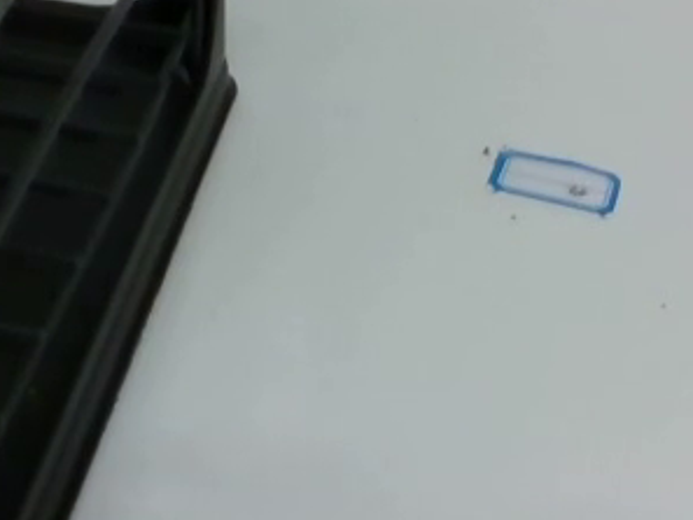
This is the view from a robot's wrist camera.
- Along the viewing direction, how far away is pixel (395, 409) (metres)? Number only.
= 0.365
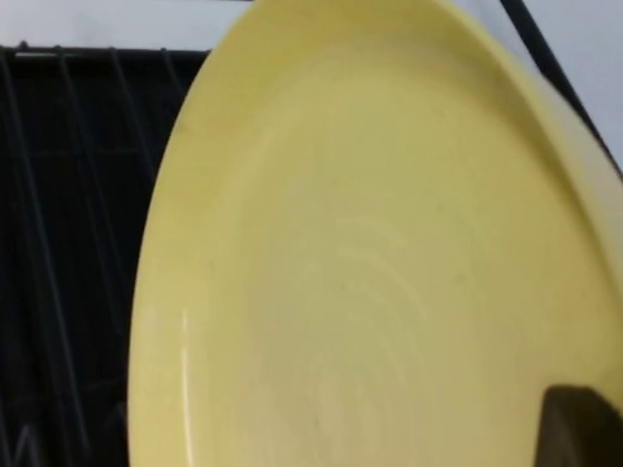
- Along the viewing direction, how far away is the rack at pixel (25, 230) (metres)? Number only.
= 0.357
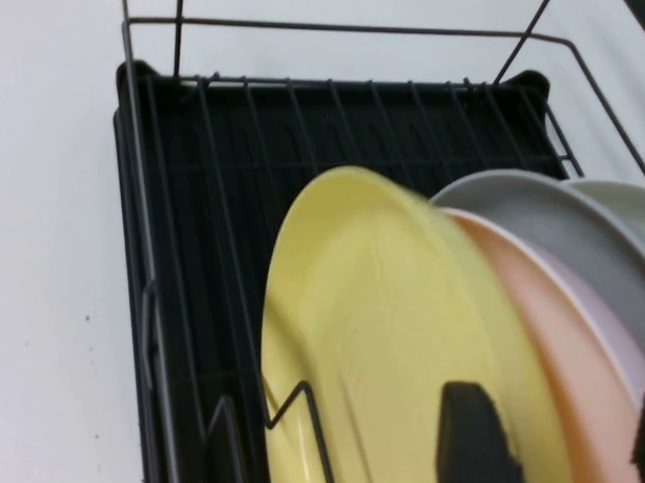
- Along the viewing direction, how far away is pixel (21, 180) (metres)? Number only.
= 0.331
